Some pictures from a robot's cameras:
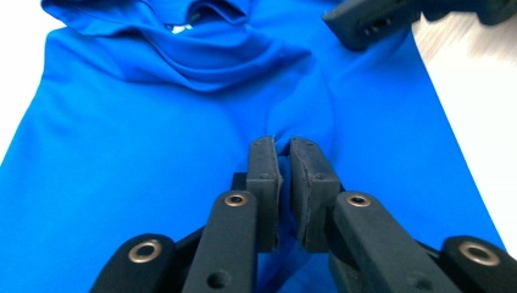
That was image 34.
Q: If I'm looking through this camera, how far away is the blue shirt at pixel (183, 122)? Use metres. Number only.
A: 0.13
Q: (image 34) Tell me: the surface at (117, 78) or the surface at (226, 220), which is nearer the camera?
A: surface at (226, 220)
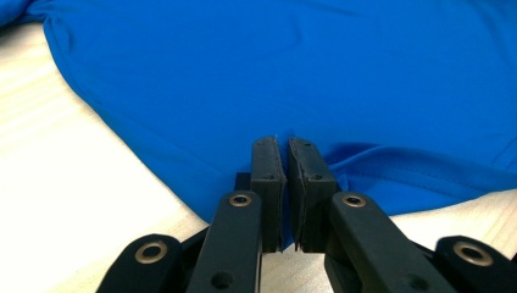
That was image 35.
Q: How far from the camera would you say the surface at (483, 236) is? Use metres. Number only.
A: 0.12
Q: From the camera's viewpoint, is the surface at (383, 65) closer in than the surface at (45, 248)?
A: nope
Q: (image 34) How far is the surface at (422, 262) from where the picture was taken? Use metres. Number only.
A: 0.05
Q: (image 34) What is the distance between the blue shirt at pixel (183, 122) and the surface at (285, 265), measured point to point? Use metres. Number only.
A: 0.08
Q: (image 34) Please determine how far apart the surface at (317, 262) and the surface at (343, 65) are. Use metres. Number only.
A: 0.09
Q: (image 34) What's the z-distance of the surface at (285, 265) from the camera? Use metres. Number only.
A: 0.09
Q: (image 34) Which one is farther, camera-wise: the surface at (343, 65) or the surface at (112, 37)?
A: surface at (112, 37)
